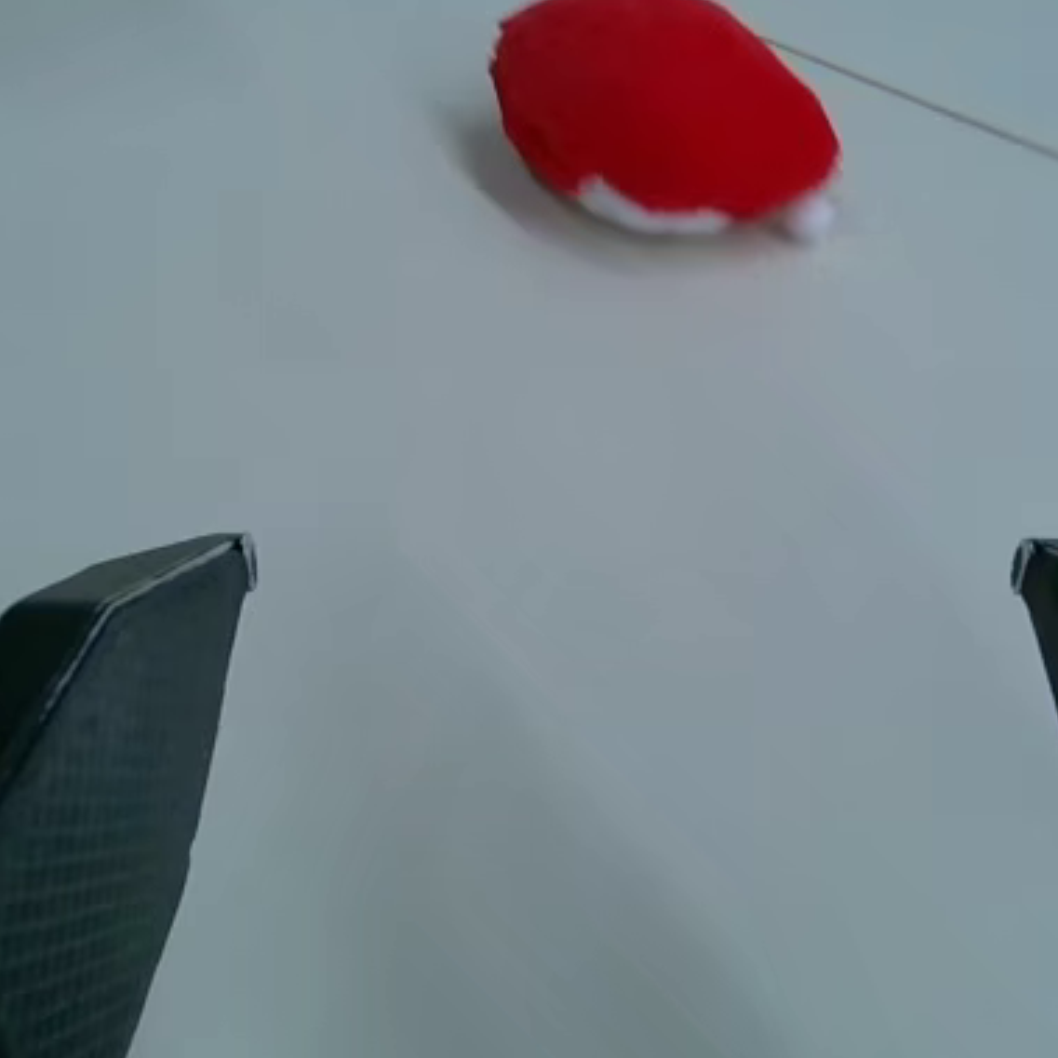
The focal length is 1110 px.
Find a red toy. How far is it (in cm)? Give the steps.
Position in the image: (660, 96)
Edges: (495, 88), (835, 131)
Apparent span = √((835 - 495)² + (131 - 88)²) = 343 px
Physical span ≈ 7.2 cm
Distance from the camera = focal length × physical span / apparent span = 1110 × 7.2 / 343 = 23.3 cm
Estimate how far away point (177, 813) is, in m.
0.08
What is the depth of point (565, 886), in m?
0.13
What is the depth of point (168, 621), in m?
0.08
